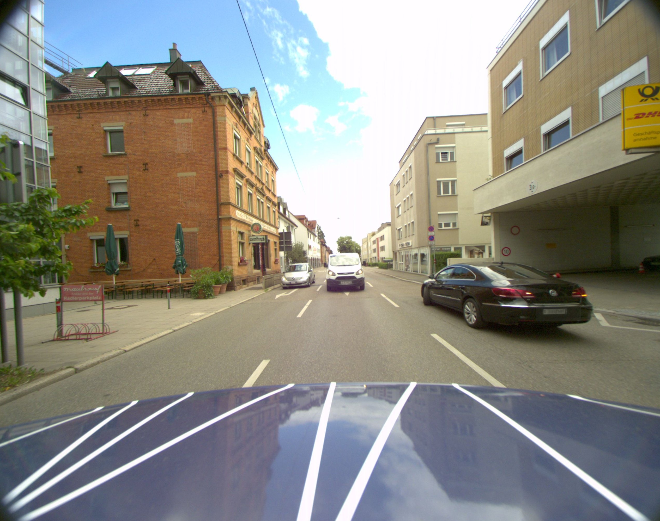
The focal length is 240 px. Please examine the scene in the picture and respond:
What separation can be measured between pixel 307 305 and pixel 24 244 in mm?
7065

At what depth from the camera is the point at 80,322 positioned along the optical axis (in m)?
7.81

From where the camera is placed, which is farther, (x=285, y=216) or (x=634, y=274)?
(x=285, y=216)

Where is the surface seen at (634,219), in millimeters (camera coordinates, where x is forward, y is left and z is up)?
(14170, -18537, 2452)

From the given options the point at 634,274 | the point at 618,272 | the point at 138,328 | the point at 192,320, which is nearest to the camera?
the point at 138,328

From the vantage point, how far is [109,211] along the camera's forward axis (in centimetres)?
1423

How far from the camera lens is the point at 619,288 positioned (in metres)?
9.03

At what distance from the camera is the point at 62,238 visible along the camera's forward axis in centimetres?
396

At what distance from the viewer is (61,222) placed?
411 centimetres

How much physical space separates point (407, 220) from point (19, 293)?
25417mm

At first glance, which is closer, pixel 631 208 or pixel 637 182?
pixel 637 182

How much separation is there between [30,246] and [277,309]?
6.08 m

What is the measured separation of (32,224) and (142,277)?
490 inches

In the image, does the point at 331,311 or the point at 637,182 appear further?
the point at 637,182

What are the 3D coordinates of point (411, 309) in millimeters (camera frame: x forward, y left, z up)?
(7756, -2684, -1631)

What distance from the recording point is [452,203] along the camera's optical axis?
19.4m

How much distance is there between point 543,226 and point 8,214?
2108cm

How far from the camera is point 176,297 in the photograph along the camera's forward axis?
1294 cm

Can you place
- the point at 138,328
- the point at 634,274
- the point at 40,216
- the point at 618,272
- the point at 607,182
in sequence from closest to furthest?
the point at 40,216 < the point at 138,328 < the point at 607,182 < the point at 634,274 < the point at 618,272

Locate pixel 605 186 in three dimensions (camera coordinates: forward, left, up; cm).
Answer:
(900, -1059, 283)

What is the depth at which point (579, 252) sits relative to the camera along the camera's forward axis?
46.9ft

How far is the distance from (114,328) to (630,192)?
20003mm

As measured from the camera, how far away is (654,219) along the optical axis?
14080mm
